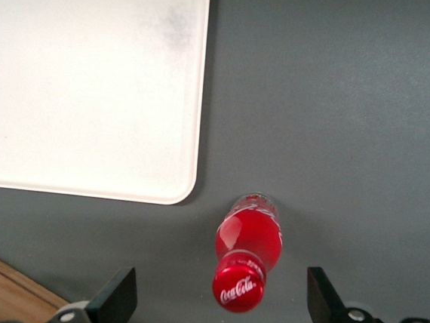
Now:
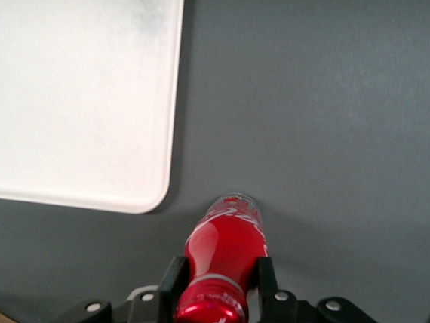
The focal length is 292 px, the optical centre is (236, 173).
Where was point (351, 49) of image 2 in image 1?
[353, 60]
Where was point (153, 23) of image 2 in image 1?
[181, 41]
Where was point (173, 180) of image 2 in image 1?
[199, 177]
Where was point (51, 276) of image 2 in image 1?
[94, 260]
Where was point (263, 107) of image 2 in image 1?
[276, 111]
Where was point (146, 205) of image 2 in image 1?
[176, 197]
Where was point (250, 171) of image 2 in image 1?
[266, 167]
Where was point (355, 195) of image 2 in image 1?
[358, 187]
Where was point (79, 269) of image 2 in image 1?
[118, 253]
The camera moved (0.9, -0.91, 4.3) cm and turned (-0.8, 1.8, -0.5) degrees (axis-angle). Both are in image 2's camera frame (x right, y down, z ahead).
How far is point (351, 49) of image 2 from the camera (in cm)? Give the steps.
Same point in image 1: (353, 60)
Lens distortion: small
With the camera's turn undone = (353, 60) rotated by (0.8, -1.8, 0.5) degrees = (344, 58)
Disparity in y = 58 - 49 = 9 px, too small to triangulate
Estimated depth ≈ 26.9 cm
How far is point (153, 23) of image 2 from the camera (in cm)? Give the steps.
Same point in image 1: (181, 41)
Lens distortion: small
With the camera's turn undone = (181, 41) rotated by (0.8, -1.8, 0.5) degrees = (172, 35)
Disparity in x = 172 - 153 = 19 px
Pixels from centre = 172 - 236 = -64 px
Depth = (focal length · move right - pixels from centre · move ahead) / disparity = (292 · 0.9 - (-64) · 4.3) / 19 = (262.8 - (-275.2)) / 19 = 538 / 19 = 28.3 cm
